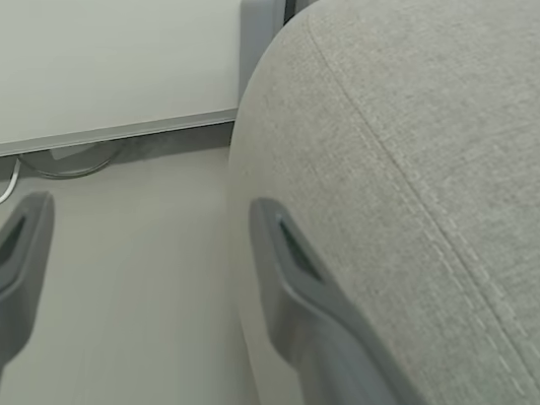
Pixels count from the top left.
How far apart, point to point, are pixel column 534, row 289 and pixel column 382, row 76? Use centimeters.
approx. 12.1 cm
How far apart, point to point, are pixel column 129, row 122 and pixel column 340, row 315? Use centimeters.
approx. 60.8 cm
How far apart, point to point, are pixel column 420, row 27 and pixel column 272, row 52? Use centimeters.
approx. 10.1 cm
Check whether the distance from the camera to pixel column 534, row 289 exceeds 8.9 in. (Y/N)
N
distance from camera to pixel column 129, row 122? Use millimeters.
approx. 641 mm
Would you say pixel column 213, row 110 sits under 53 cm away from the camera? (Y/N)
N
